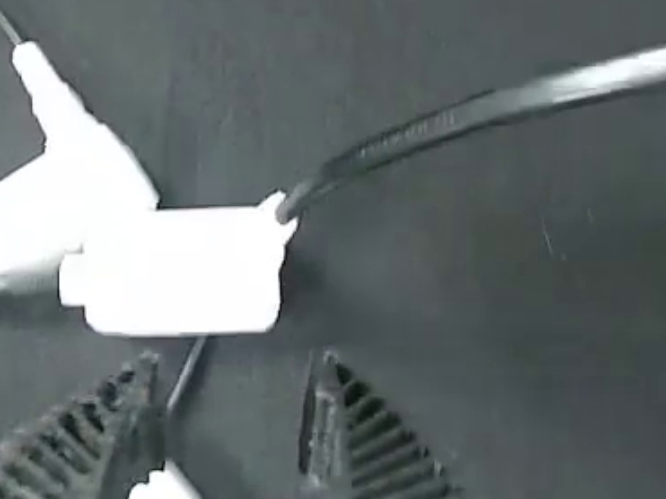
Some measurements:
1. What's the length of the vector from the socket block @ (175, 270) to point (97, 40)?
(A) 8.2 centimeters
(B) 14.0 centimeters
(A) 8.2 centimeters
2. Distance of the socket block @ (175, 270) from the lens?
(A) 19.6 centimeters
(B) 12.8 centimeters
(A) 19.6 centimeters
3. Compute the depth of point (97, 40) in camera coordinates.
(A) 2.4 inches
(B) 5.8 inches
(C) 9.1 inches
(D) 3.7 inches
(C) 9.1 inches
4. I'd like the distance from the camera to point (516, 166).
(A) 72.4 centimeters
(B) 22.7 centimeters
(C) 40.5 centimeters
(B) 22.7 centimeters
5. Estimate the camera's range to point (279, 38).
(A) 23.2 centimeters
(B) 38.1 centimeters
(A) 23.2 centimeters
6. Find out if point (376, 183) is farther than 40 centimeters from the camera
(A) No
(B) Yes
(A) No
